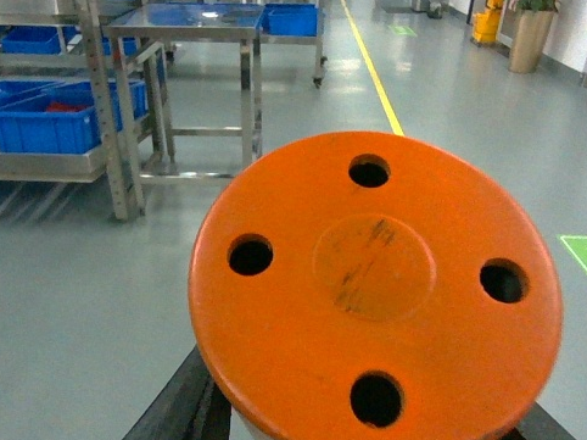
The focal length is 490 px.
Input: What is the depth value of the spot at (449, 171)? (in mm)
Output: The range from the camera to the spot at (449, 171) is 68 mm.
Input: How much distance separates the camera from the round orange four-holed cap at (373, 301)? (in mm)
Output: Relative to the camera, the round orange four-holed cap at (373, 301) sits at a depth of 64 mm.
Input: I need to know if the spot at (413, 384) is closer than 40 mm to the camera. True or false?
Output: false
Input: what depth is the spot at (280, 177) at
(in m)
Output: From the lens, the spot at (280, 177) is about 0.068 m away.
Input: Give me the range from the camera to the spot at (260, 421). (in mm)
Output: Measured from the camera, the spot at (260, 421) is 63 mm away.
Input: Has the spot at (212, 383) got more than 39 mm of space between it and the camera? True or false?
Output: true
